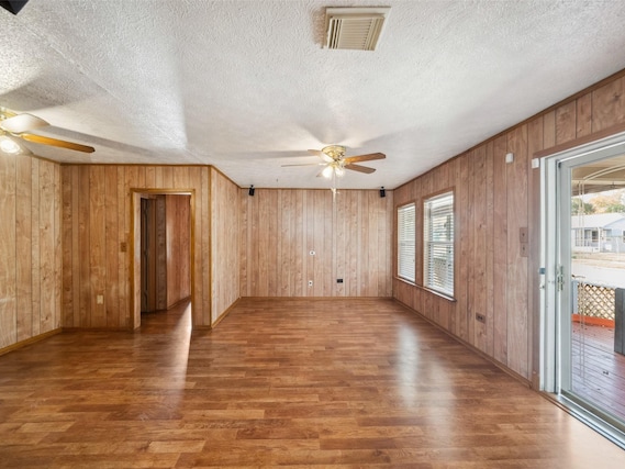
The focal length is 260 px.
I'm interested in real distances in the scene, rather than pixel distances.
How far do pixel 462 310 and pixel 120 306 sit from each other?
498cm

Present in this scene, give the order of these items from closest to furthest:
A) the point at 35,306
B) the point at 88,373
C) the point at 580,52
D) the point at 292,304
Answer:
the point at 580,52, the point at 88,373, the point at 35,306, the point at 292,304

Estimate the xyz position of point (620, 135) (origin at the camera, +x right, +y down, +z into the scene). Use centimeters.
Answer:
(211, -68, 180)

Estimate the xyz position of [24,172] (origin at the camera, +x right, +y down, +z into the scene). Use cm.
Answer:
(-381, -81, 332)

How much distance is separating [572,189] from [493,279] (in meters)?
1.12

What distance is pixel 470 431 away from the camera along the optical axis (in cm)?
190

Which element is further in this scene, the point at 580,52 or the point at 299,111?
the point at 299,111

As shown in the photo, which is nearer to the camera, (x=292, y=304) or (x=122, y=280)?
(x=122, y=280)

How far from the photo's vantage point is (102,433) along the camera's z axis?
182cm

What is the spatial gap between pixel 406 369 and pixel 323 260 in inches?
130

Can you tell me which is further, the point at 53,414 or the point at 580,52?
the point at 53,414

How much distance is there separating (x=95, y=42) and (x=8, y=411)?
2.86 meters

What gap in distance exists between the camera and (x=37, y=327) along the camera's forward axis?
346 centimetres

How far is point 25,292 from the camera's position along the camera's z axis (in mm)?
3322

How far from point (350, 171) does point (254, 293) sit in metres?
3.40

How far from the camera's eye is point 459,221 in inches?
140

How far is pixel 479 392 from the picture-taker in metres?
2.35

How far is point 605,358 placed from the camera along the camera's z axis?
275 centimetres

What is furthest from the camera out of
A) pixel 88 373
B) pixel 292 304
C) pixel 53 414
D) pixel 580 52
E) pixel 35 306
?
pixel 292 304

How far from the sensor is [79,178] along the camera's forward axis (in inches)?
152

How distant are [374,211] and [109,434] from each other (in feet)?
17.7

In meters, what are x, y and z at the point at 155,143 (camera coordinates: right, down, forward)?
(-1.85, -1.07, 2.98)

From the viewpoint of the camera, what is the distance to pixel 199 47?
56.9 inches
